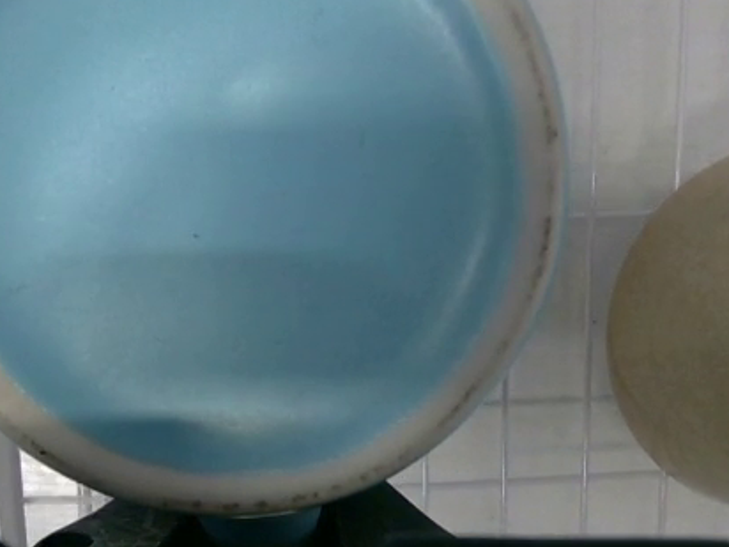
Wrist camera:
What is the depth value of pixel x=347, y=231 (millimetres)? 78 millimetres
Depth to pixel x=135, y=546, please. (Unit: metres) 0.071 metres
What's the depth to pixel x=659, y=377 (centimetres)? 21.6 centimetres
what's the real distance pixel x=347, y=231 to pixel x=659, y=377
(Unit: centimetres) 16.9 centimetres
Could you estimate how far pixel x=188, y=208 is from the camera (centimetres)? 7.7 centimetres
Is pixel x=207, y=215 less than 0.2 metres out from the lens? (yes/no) Yes
